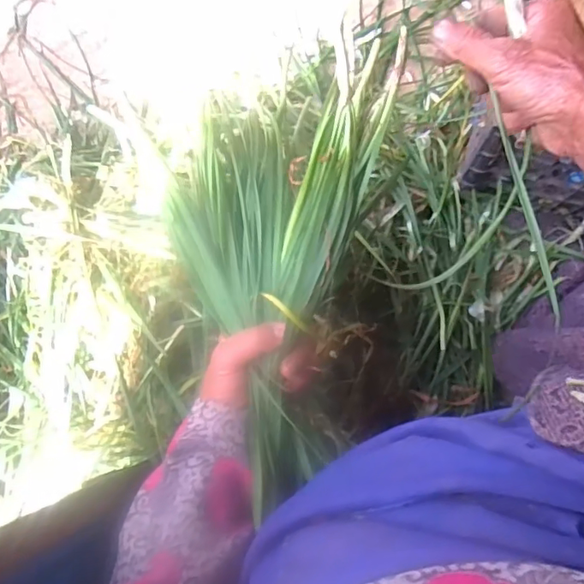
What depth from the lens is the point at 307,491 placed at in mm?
381

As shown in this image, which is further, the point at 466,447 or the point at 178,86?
the point at 178,86

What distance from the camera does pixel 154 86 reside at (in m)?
0.955

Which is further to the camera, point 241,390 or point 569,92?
point 241,390

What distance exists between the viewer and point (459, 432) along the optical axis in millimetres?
375

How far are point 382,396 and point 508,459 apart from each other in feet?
1.099

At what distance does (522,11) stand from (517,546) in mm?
326

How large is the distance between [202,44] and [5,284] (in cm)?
57.0

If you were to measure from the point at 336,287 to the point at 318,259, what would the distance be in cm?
22.4

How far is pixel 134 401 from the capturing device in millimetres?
568

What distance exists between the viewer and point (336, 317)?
633 mm

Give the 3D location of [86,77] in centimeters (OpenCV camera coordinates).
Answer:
(-37.1, -38.8, 96.8)

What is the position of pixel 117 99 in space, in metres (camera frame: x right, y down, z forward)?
(-0.311, -0.343, 0.956)

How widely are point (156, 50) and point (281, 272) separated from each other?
0.729 metres

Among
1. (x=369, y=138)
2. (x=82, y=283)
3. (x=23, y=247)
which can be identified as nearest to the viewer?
(x=369, y=138)

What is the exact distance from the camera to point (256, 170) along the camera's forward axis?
0.466 metres

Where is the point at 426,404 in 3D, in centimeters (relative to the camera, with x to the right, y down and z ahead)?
(17.7, 14.8, 70.3)

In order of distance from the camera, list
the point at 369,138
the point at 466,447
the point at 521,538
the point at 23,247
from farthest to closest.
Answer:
the point at 23,247, the point at 369,138, the point at 466,447, the point at 521,538

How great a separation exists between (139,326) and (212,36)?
25.34 inches

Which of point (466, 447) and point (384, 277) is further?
point (384, 277)

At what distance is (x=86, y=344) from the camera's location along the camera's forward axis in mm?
602

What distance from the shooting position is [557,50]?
318 millimetres

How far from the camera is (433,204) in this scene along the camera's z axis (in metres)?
0.766
